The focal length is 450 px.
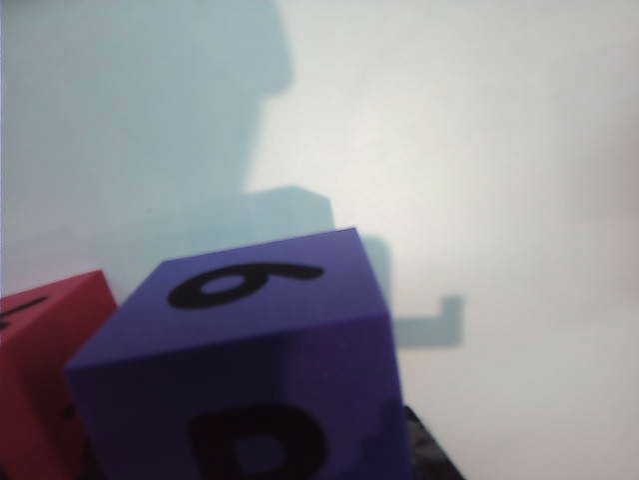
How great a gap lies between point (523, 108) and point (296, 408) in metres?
0.115

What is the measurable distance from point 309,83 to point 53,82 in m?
0.072

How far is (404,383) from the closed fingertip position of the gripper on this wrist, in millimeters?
73

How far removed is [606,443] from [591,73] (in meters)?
0.133

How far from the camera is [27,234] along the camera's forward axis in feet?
0.449

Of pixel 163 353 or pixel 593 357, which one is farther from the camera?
pixel 593 357

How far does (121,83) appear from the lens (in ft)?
0.424

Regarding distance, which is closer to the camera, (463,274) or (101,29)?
(101,29)

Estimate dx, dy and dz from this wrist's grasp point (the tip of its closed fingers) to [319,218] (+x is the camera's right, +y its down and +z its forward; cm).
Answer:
(0.6, -4.5, 4.7)

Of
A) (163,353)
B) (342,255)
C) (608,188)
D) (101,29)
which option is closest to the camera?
(163,353)

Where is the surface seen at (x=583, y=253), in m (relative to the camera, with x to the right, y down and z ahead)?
(0.085, 0.004, 0.151)

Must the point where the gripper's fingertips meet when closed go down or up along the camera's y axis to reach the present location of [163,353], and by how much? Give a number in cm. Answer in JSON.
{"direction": "up", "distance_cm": 2.1}

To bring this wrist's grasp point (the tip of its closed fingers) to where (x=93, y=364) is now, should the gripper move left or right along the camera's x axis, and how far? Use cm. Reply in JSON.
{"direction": "left", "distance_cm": 2.5}

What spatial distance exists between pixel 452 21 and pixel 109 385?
0.415 ft

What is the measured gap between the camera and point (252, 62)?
0.130 m

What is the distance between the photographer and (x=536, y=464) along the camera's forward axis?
17.0cm

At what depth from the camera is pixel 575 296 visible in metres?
0.154

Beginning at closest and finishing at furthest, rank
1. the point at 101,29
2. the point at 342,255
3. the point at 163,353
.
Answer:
1. the point at 163,353
2. the point at 342,255
3. the point at 101,29

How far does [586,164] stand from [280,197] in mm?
97

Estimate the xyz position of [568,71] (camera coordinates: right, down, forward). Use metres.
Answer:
(0.072, -0.051, 0.137)

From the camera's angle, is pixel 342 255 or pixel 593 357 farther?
pixel 593 357

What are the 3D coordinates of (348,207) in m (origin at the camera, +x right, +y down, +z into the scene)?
(0.007, -0.011, 0.142)

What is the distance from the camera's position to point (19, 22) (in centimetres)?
12.4

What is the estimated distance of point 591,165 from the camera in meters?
0.144

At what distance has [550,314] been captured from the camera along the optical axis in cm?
15.5

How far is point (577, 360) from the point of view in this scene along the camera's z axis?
16.0 cm
